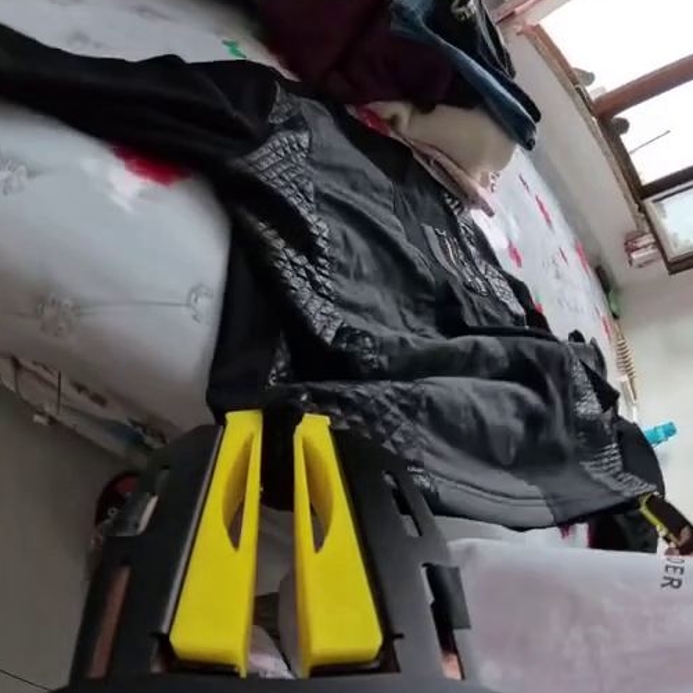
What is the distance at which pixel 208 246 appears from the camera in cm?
34.4

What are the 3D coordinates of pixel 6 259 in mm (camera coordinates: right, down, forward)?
(-252, -79, 222)

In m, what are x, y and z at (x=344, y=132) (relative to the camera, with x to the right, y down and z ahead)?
(0.006, -0.344, 0.587)

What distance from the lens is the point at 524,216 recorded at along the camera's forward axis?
125.8cm

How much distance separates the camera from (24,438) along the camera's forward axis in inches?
30.45

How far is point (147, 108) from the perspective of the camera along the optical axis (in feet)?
1.039

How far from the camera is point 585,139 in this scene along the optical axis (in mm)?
1816

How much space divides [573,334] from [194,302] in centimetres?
122.3

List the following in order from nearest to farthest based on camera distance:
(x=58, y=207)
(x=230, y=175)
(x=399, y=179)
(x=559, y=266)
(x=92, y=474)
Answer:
(x=58, y=207) → (x=230, y=175) → (x=399, y=179) → (x=92, y=474) → (x=559, y=266)

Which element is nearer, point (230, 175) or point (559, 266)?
point (230, 175)

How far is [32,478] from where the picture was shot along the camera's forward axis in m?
0.753

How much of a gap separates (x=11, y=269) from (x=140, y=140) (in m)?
0.180

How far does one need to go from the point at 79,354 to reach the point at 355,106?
64.0 centimetres

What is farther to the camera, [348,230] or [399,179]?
[399,179]

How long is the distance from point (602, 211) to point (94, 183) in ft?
8.685

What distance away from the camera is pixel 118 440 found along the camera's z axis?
0.524m

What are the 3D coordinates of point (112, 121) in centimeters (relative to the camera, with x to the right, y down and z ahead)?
(-21.3, -23.0, 30.5)

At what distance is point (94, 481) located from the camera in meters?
0.861

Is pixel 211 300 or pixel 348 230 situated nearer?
pixel 211 300

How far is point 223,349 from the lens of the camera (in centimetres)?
31.0

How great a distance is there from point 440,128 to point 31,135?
2.291ft

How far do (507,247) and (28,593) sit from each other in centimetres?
154.3

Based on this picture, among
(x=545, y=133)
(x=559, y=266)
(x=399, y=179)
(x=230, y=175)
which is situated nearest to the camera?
(x=230, y=175)
